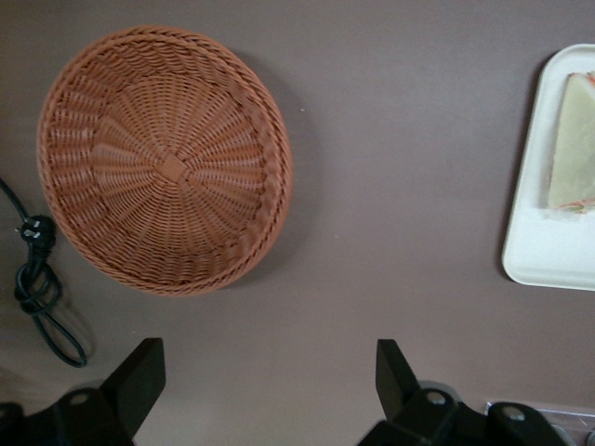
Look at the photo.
The camera sees the spot at pixel (380, 87) at a depth of 40.4 cm.
The camera sees the spot at pixel (452, 233) at a depth of 43.5 cm.
The camera sees the spot at pixel (361, 176) at a depth of 42.9 cm.
The camera sees the plug near (38, 230) at a depth of 46.0 cm.
The camera sees the spot at pixel (179, 362) at a depth of 51.5 cm.
The camera sees the spot at pixel (152, 29) at a depth of 35.9 cm.
The spot at pixel (32, 322) has a depth from the camera of 52.1 cm.
